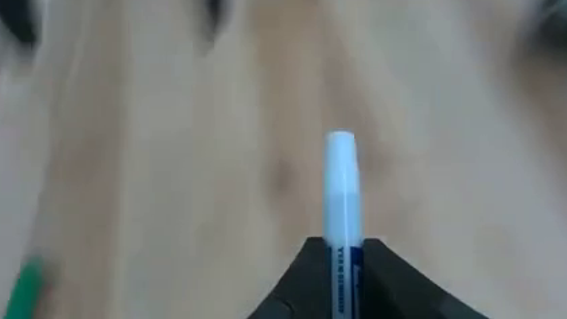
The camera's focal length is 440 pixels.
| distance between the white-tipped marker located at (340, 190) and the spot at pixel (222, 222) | 14.6 cm |
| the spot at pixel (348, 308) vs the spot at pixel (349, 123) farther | the spot at pixel (349, 123) |
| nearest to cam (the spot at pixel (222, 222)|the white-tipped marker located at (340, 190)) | the white-tipped marker located at (340, 190) |
